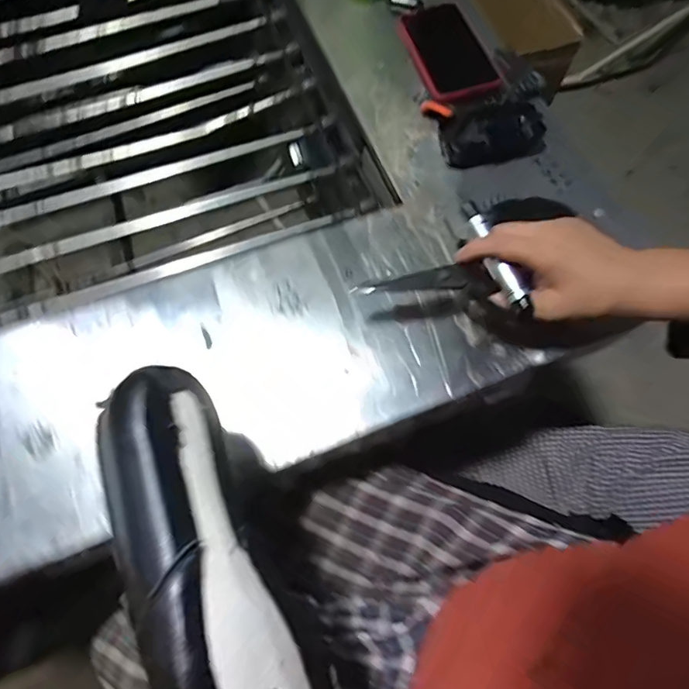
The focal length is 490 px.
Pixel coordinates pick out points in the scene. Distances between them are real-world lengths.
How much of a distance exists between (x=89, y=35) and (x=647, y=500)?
35.35 inches

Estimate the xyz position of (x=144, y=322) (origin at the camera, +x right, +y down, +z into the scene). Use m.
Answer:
(-0.189, -0.021, 0.456)

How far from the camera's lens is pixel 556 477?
24.78 inches

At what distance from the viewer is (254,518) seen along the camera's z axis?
0.518 meters

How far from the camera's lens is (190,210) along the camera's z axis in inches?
22.07

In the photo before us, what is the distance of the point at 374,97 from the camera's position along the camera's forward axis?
1.843 feet

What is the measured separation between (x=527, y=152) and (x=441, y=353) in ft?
0.852

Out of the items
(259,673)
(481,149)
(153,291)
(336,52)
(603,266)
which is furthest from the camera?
(336,52)

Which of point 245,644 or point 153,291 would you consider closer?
point 245,644

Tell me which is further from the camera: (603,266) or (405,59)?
(405,59)

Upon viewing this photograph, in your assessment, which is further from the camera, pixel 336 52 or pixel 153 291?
pixel 336 52

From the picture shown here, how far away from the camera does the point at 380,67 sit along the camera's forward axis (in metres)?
0.576

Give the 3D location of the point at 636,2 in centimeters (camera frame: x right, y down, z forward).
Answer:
(85.7, -100.4, 144.9)

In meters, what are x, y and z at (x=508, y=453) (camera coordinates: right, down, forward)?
(0.222, 0.147, 0.666)

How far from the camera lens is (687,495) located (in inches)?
20.69

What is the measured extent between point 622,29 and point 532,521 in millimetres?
1737

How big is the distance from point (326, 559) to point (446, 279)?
309mm

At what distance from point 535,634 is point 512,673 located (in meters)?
0.031

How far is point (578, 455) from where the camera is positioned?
0.620 metres

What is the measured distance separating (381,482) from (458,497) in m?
0.081

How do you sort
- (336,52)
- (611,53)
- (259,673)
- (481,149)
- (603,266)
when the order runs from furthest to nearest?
1. (611,53)
2. (336,52)
3. (481,149)
4. (603,266)
5. (259,673)

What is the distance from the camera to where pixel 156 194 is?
1.250m

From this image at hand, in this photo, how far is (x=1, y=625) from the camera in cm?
91.6
